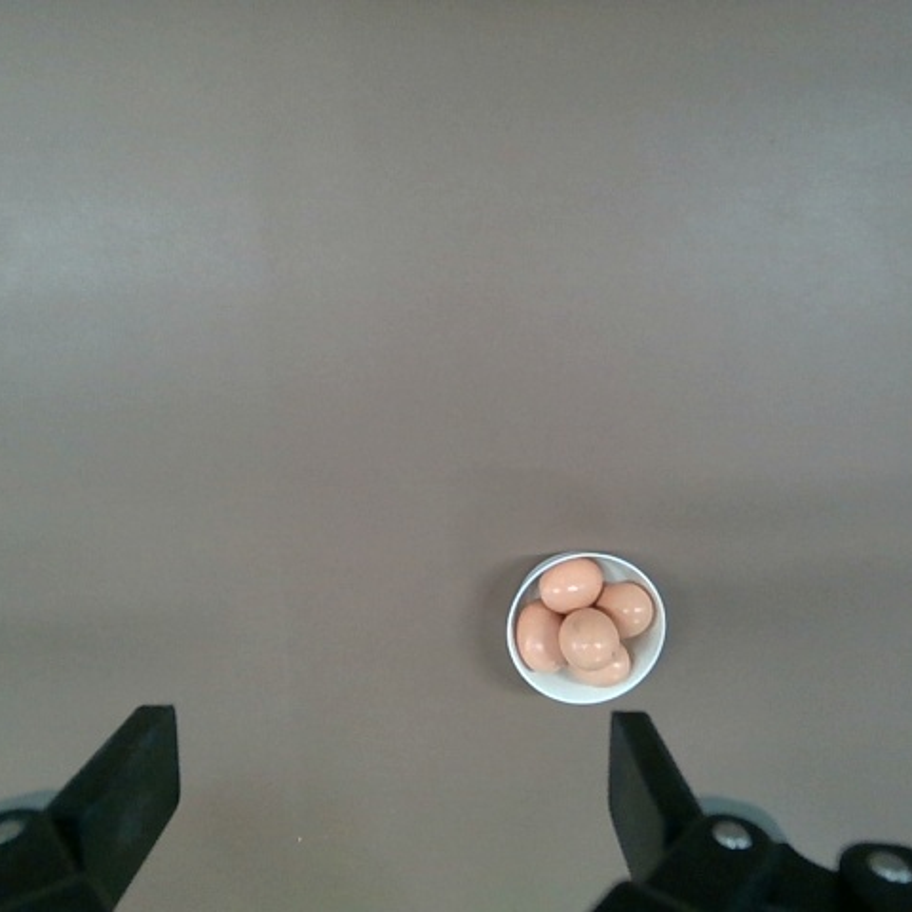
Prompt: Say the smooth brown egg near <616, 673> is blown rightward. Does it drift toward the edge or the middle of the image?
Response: The edge.

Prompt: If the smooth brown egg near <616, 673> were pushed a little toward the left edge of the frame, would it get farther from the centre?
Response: No.

